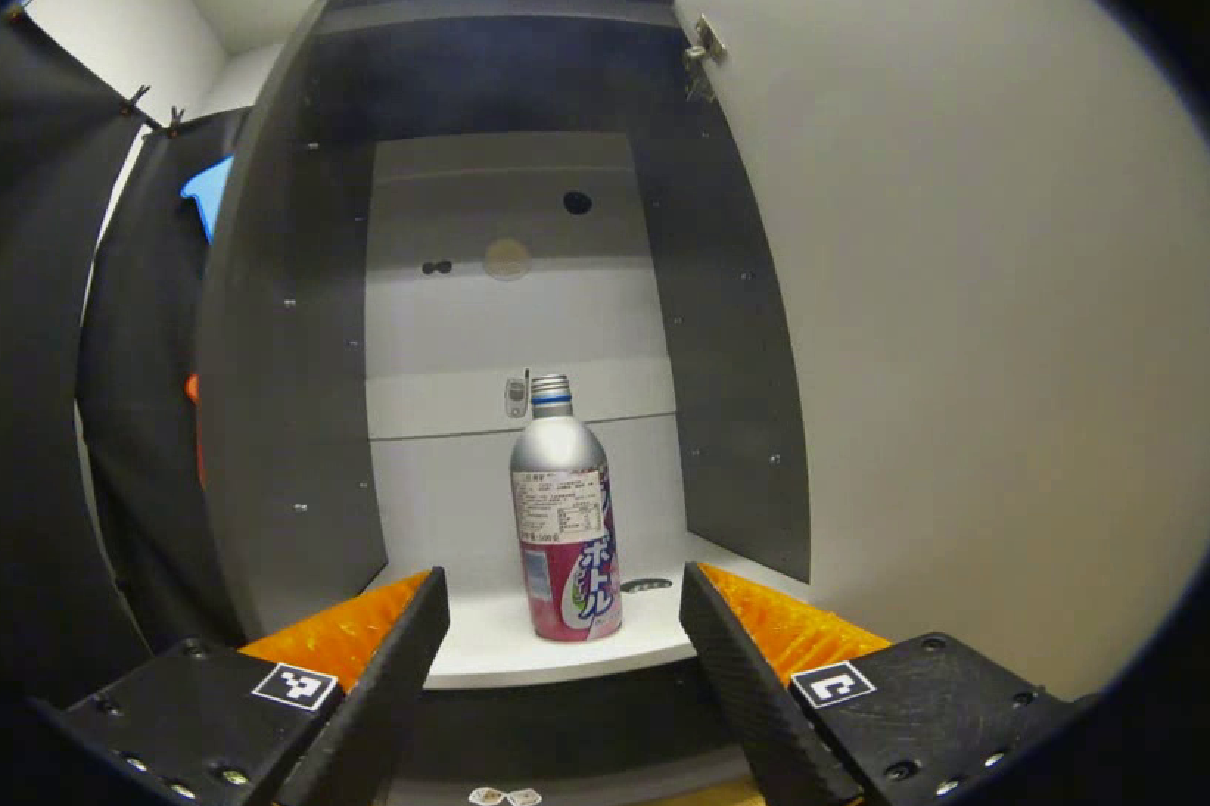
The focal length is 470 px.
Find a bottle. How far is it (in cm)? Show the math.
Position in the image: (563, 517)
Opposite edges: (515, 515), (610, 504)
Span in pixels = √((610 - 515)² + (515 - 504)²) = 96 px
Physical span ≈ 5.6 cm
Distance from the camera = focal length × physical span / span in pixels = 470 × 5.6 / 96 = 27.4 cm
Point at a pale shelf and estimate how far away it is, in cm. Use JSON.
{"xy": [506, 650], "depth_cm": 24.5}
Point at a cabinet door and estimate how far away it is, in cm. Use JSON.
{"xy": [963, 319], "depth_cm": 14.6}
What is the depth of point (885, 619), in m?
0.179
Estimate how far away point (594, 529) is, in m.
0.260
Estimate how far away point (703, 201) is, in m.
0.389
